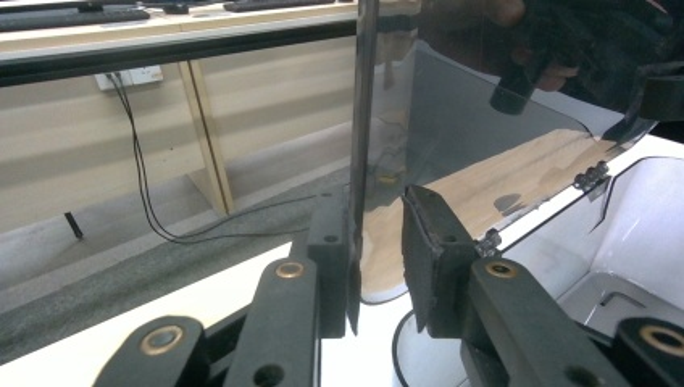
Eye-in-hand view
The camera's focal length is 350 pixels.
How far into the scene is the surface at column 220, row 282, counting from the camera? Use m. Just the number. 0.293
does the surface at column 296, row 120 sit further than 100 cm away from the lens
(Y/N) Y
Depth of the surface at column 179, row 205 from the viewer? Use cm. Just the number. 152.5
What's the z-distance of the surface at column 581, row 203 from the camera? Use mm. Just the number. 185
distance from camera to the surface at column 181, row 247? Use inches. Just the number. 51.9
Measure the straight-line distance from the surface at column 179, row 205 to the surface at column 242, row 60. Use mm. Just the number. 704
